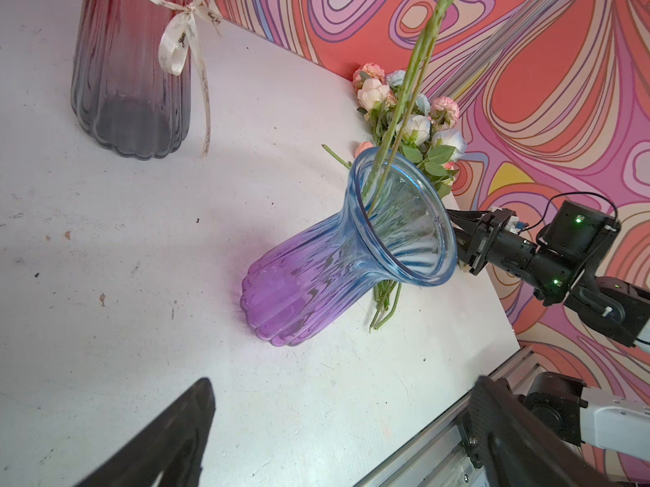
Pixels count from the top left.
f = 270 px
(1) How far is it, along the gripper's heading, from the fingertips to the vase near (x=304, y=283)?
Solution: 13.2 cm
(2) State whether the vase near (x=304, y=283) appears left or right of the gripper.
Solution: Left
